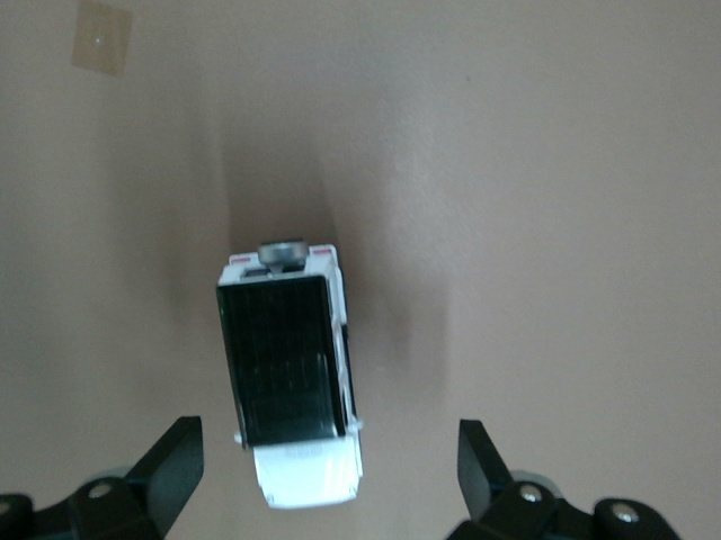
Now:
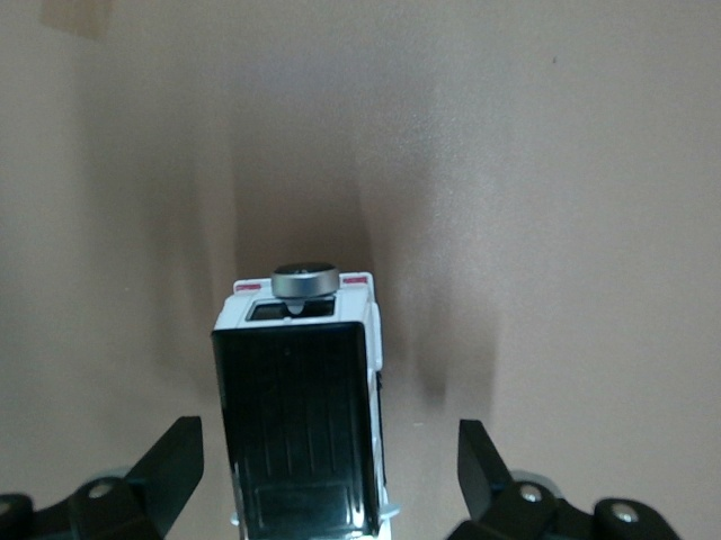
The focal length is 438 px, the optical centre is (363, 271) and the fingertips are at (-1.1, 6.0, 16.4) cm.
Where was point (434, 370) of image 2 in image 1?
[392, 327]
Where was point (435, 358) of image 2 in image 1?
[393, 317]
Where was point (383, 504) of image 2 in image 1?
[351, 420]
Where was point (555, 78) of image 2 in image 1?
[470, 93]
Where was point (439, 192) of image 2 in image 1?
[386, 183]
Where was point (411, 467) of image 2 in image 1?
[377, 404]
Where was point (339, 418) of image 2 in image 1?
[311, 347]
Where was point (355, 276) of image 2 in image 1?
[322, 248]
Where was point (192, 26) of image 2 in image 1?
[189, 62]
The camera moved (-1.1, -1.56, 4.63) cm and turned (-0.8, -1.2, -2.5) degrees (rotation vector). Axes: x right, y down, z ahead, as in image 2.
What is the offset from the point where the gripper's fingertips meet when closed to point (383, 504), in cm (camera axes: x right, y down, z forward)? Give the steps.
Match in image 1: (351, 420)
Lens distortion: small
Corrected for the turn = (351, 420) rotated by (0.8, 1.2, 2.5) degrees = (354, 413)
Parallax in y = 413 − 504 = -91 px
Pixels from centre = 413 − 271 = 142 px
Depth = (focal length × move down − pixels from centre × move ahead) / parallax = (438 × (-1.56) − 142 × 4.63) / (-91) = (-683.28 − 657.46) / (-91) = -1340.74 / (-91) = 14.7 cm
Right of the camera = (x − centre x) × depth / focal length = (383 − 363) × 14.7 / 438 = 0.7 cm
Down from the camera = (y − centre y) × depth / focal length = (504 − 271) × 14.7 / 438 = 7.8 cm
Offset = (right, down, depth) − fingertips = (0.7, 7.8, 14.7) − (-1.1, 6.0, 16.4) = (1.8, 1.8, -1.7) cm
Between the fingers? maybe
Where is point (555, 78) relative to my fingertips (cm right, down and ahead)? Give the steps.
Match in image 1: (470, 93)
Lens distortion: small
Corrected for the turn = (470, 93) rotated by (0.8, 1.2, 2.5) degrees = (488, 90)
Parallax in x = 488 − 555 = -67 px
Pixels from centre = 488 − 363 = 125 px
Depth = (focal length × move right − pixels from centre × move ahead) / parallax = (438 × (-1.1) − 125 × 4.63) / (-67) = (-481.8 − 578.75) / (-67) = -1060.55 / (-67) = 15.8 cm
Right of the camera ≈ 7.0 cm
Down from the camera ≈ -7.1 cm
Offset = (right, down, depth) − fingertips = (7.0, -7.1, 15.8) − (-1.1, 6.0, 16.4) = (8.1, -13.1, -0.6) cm
Between the fingers? no
